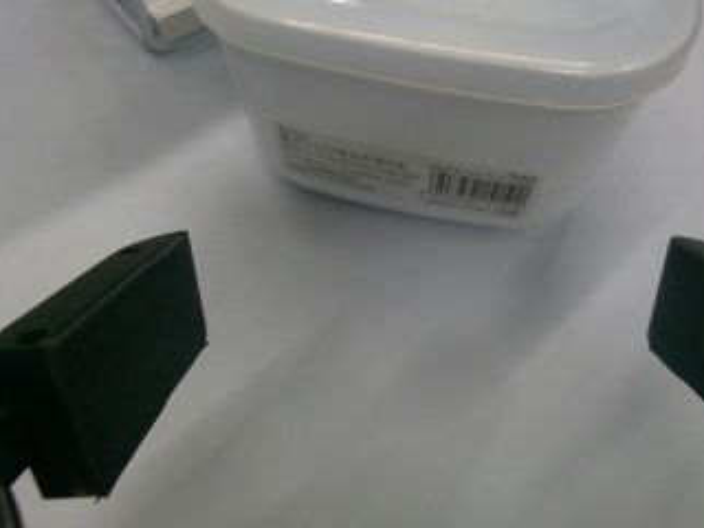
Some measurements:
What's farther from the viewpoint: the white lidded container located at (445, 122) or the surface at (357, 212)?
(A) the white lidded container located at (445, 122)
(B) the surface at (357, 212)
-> B
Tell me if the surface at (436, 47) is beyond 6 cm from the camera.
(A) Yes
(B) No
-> A
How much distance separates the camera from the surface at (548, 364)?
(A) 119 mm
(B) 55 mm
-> A
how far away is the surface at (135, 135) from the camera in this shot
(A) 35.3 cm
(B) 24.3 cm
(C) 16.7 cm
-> C
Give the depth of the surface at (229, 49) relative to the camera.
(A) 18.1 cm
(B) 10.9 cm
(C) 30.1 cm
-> B
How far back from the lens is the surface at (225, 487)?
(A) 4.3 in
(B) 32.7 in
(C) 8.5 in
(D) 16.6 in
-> A
